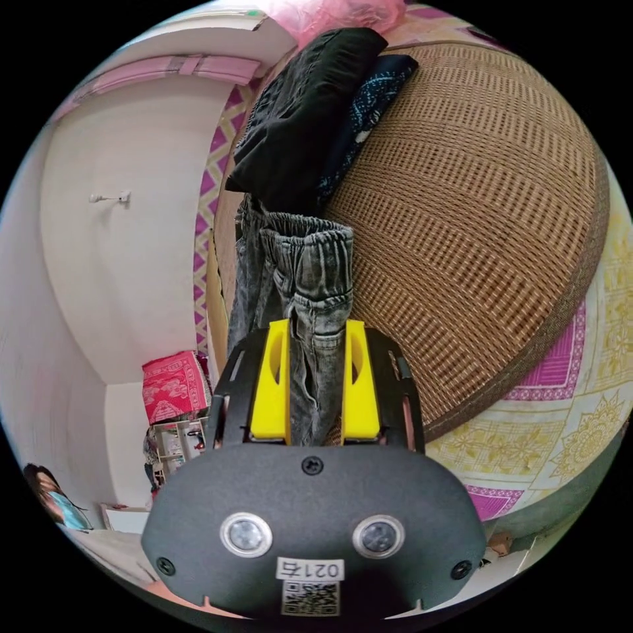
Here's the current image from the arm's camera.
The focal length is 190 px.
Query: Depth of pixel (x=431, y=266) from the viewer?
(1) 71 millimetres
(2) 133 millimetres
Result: 2
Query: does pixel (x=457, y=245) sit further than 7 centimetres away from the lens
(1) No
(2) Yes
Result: 2
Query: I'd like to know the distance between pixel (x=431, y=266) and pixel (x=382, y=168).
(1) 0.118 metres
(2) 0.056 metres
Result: 1
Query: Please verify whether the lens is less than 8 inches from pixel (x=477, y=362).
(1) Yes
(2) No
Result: 1
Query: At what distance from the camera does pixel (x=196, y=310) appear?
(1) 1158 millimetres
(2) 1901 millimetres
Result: 2
